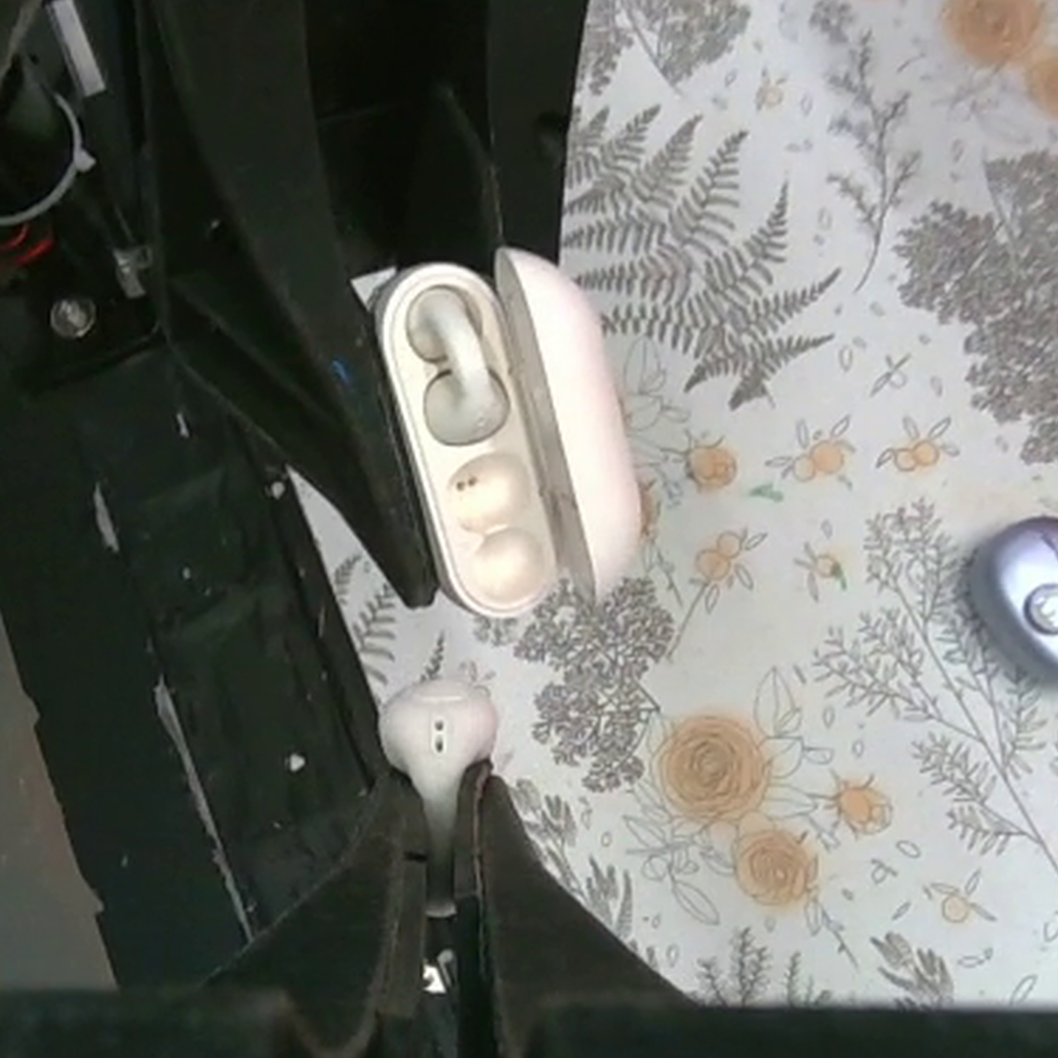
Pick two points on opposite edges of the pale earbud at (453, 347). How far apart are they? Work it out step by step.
Physical span ≈ 2.7 cm
Edge pixels: (442, 289), (472, 441)
Apparent span = √((472 - 442)² + (441 - 289)²) = 155 px
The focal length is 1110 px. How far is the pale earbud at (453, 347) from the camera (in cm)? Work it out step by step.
Depth = focal length · physical span / apparent span = 1110 · 2.7 / 155 = 19.3 cm
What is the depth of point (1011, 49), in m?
0.445
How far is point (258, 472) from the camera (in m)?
0.455
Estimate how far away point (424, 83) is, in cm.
20.3
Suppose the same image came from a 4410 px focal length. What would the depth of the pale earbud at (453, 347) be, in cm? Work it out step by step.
Depth = focal length · physical span / apparent span = 4410 · 2.7 / 155 = 76.8 cm
